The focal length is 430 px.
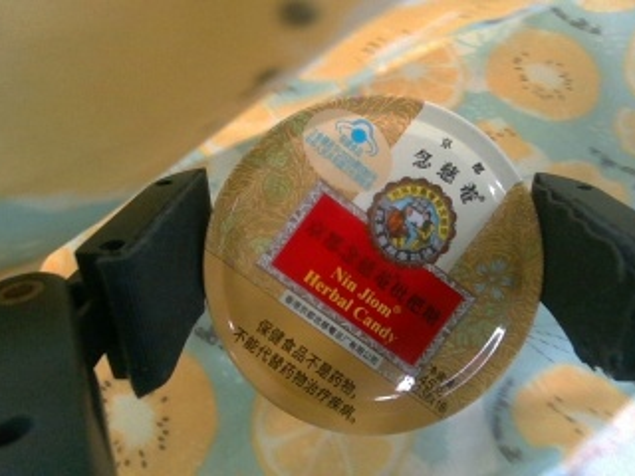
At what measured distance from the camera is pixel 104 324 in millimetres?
70

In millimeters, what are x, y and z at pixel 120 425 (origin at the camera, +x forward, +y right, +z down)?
(125, -56, 53)

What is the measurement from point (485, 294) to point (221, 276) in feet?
0.156

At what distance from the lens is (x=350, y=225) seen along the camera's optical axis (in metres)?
0.077

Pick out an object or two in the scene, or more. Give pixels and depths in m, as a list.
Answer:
- round candy tin (374, 262): 0.077 m

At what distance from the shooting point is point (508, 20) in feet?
0.609

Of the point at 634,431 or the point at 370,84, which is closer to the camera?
the point at 634,431

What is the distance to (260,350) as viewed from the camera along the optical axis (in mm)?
78

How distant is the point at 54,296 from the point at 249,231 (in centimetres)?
3.1

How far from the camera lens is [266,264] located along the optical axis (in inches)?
3.03

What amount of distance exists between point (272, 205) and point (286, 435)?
0.274ft

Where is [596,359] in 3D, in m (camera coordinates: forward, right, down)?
(0.072, 0.048, 0.021)

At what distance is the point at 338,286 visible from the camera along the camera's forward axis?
0.253ft

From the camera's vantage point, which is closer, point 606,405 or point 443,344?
point 443,344

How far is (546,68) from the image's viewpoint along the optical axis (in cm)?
18.2

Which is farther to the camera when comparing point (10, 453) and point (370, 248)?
point (370, 248)

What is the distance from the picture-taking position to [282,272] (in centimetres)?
7.7
